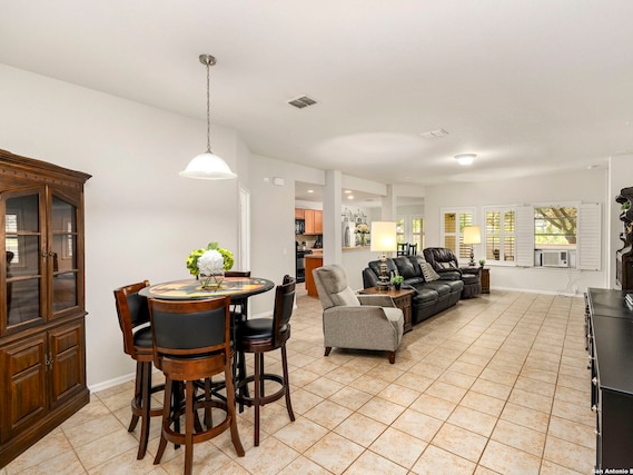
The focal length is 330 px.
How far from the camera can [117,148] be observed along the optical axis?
10.5 feet

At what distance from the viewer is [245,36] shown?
7.10ft

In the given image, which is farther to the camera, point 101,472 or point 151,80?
point 151,80

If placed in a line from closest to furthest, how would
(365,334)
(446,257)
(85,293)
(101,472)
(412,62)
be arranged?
(101,472) < (412,62) < (85,293) < (365,334) < (446,257)

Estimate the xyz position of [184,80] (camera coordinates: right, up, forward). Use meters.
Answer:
(-1.10, 1.31, 2.83)

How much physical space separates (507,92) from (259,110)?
94.5 inches

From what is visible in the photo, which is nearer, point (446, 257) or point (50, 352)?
point (50, 352)

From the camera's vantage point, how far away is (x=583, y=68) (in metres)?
2.49

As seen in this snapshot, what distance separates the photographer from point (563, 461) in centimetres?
196

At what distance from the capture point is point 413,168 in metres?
6.49

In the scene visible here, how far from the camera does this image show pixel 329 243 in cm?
665

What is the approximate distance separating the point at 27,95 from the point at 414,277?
18.1ft

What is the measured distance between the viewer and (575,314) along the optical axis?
17.7 ft

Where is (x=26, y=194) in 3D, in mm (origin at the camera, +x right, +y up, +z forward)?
(-1969, 295, 2355)

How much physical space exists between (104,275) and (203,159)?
1514 millimetres

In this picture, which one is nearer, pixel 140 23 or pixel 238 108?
pixel 140 23

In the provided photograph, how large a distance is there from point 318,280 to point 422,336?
69.5 inches

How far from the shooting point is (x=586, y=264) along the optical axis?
6681 mm

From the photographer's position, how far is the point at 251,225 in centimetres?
530

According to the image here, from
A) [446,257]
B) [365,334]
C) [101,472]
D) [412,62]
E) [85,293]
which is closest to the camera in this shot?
[101,472]

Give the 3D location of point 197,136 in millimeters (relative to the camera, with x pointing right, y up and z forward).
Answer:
(-1317, 1128, 3766)

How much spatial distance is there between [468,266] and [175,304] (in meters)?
7.33

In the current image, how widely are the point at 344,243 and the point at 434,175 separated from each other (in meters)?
4.29
